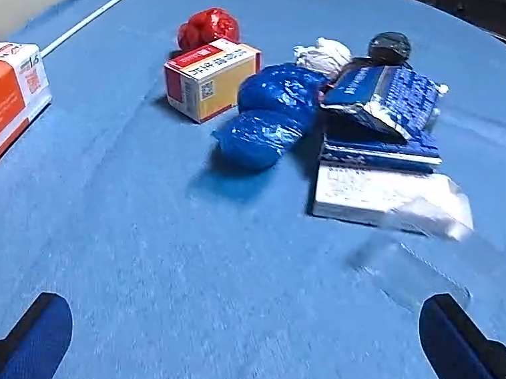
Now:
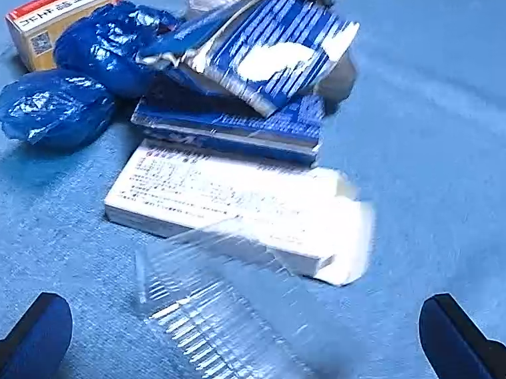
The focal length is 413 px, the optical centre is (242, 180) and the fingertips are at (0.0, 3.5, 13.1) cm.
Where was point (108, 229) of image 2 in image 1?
[313, 220]
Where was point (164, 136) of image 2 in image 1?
[341, 157]
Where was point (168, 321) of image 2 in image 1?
[376, 270]
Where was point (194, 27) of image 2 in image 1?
[354, 85]
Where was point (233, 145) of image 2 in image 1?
[389, 161]
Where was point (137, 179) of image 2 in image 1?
[332, 185]
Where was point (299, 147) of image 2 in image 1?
[430, 161]
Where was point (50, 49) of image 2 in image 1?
[211, 95]
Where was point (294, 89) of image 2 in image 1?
[421, 126]
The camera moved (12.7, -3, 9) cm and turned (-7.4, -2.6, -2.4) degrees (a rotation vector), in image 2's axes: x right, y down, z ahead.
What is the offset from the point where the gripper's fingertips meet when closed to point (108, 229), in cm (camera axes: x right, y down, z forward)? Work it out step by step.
Match in image 1: (313, 220)
Lens distortion: small
Corrected for the turn = (313, 220) rotated by (7.4, 2.6, 2.4) degrees = (331, 170)
Disparity in x = 331 − 108 = 223 px
Pixels from centre = 331 − 242 = 89 px
Depth = (focal length × move right − pixels from centre × move ahead) ÷ disparity = (413 × 12.7 − 89 × 9) ÷ 223 = (5245.1 − 801) ÷ 223 = 4444.1 ÷ 223 = 19.9 cm
Right of the camera ≈ -6.8 cm
Down from the camera ≈ 2.5 cm
Offset = (right, down, depth) − fingertips = (-6.8, 2.5, 19.9) − (0.0, 3.5, 13.1) = (-6.8, -1.0, 6.8) cm
Between the fingers? no
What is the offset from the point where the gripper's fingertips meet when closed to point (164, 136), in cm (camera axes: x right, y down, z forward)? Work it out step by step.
Match in image 1: (341, 157)
Lens distortion: small
Corrected for the turn = (341, 157) rotated by (7.4, 2.6, 2.4) degrees = (365, 107)
Disparity in x = 365 − 164 = 201 px
Pixels from centre = 365 − 242 = 123 px
Depth = (focal length × move right − pixels from centre × move ahead) ÷ disparity = (413 × 12.7 − 123 × 9) ÷ 201 = (5245.1 − 1107) ÷ 201 = 4138.1 ÷ 201 = 20.6 cm
Right of the camera = (x − centre x) × depth ÷ focal length = (164 − 242) × 20.6 ÷ 413 = -3.9 cm
Down from the camera = (y − centre y) × depth ÷ focal length = (136 − 180) × 20.6 ÷ 413 = -2.2 cm
Offset = (right, down, depth) − fingertips = (-3.9, -2.2, 20.6) − (0.0, 3.5, 13.1) = (-3.9, -5.7, 7.5) cm
Between the fingers? no
